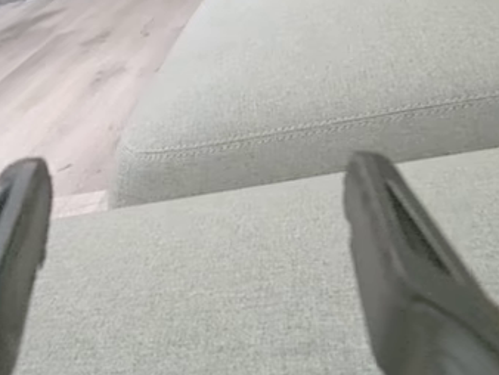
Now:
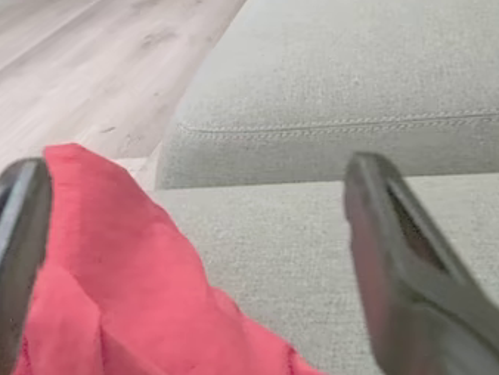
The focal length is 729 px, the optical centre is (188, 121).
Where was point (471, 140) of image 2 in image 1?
[398, 136]
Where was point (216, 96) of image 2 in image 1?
[158, 119]
